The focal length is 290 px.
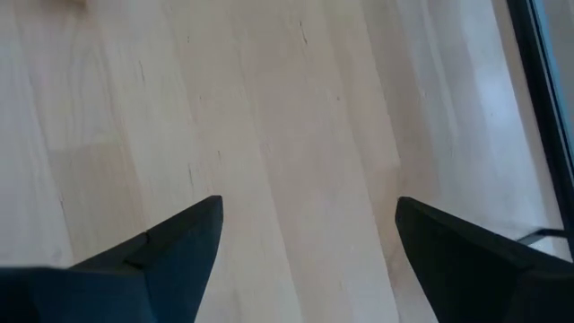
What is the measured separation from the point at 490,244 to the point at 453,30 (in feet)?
1.17

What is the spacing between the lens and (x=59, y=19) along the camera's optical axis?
197mm

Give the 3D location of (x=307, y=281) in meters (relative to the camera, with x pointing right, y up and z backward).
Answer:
(0.018, -0.102, -0.246)

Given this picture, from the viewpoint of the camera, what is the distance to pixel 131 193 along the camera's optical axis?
0.667 feet

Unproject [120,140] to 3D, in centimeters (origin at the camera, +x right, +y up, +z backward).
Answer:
(-11.6, 1.4, -20.4)

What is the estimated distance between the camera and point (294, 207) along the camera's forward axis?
247 mm

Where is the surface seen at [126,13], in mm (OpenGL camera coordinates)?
(-117, 108, -212)

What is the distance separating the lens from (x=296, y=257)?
0.801ft

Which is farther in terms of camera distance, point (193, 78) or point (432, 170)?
point (432, 170)

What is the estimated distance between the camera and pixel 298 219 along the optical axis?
0.25 metres

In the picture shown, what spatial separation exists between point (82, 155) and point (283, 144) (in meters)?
0.15

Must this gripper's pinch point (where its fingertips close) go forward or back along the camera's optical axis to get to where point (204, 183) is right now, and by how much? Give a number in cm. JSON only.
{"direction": "forward", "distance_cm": 11.3}

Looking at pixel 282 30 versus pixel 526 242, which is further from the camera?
pixel 526 242

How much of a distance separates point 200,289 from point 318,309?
19.1cm

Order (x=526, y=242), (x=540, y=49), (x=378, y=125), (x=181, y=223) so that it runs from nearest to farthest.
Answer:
(x=181, y=223) < (x=378, y=125) < (x=526, y=242) < (x=540, y=49)

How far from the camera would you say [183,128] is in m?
0.22

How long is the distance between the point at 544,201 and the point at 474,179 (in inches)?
5.31

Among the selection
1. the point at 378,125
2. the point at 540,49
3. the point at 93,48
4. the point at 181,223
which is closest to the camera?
the point at 181,223

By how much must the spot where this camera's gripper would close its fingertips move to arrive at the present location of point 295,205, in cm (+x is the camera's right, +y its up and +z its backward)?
(-0.2, -1.9, -13.9)

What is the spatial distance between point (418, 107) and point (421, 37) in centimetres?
8.1

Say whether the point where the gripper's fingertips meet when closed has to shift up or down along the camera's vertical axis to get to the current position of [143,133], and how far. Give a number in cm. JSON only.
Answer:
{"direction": "up", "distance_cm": 3.8}

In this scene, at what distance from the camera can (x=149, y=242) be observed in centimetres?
6.9

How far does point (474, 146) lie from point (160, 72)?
34.1cm

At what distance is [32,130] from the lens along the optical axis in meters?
0.19

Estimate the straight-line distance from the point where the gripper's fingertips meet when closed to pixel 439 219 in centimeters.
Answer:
4.2

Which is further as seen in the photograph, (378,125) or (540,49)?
(540,49)

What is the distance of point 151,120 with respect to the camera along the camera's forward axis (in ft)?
0.70
